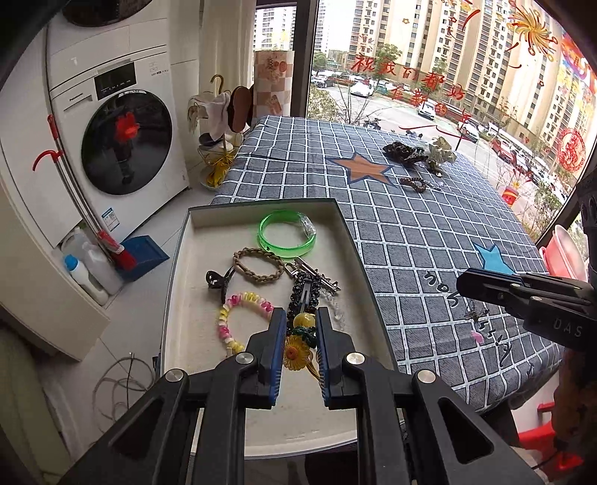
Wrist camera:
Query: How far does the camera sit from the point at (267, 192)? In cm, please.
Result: Approximately 38.2 cm.
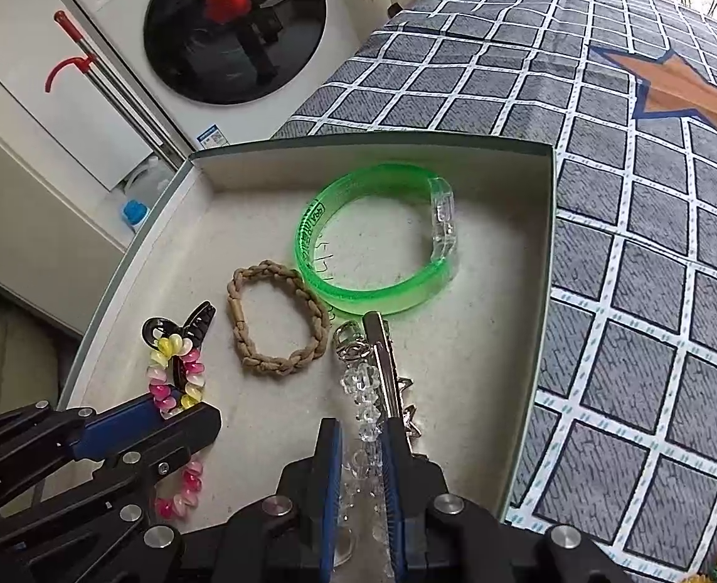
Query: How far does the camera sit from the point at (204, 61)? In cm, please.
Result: Approximately 82.2 cm.
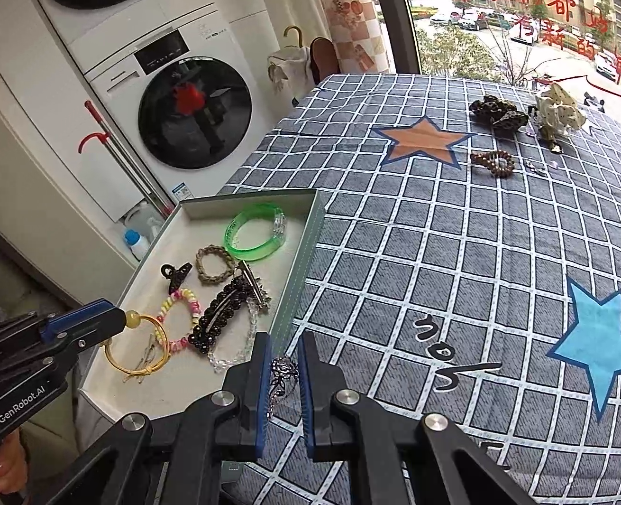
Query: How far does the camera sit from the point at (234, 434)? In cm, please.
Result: Approximately 6.2 cm.
